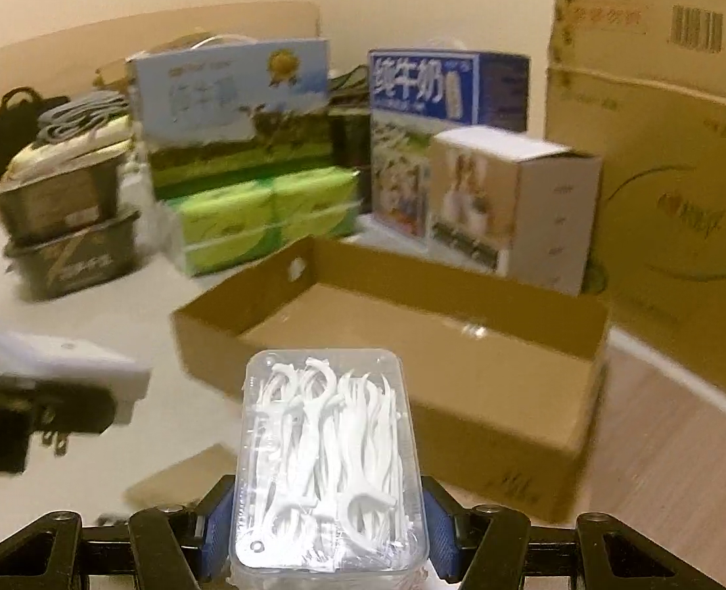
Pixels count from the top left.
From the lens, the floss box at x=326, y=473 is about 12.3 centimetres away.
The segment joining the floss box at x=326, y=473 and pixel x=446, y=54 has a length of 54.6 centimetres.
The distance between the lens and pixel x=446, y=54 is 53.7 centimetres.
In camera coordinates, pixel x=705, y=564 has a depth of 23.4 centimetres.
